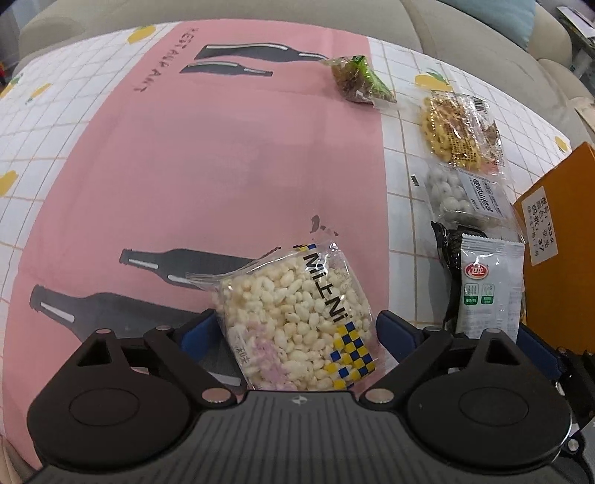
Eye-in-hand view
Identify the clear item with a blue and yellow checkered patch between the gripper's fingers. It is a clear plastic packet filled with small, pale, puffed-looking pieces.
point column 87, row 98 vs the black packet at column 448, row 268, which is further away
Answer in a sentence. It would be point column 87, row 98.
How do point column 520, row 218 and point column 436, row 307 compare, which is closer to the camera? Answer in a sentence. That would be point column 436, row 307.
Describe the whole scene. A black gripper reaches over a table covered with a cloth that has a pink central panel and white grid-patterned sides. A clear packet of pale pieces is between its fingers, and several other small packets lie to the right near an orange-brown box. A beige sofa with a blue cushion is in the background.
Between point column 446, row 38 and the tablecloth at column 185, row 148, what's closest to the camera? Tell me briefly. Closer: the tablecloth at column 185, row 148
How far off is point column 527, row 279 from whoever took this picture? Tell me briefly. About 18.7 cm from the camera.
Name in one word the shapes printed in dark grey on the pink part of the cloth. Bottles
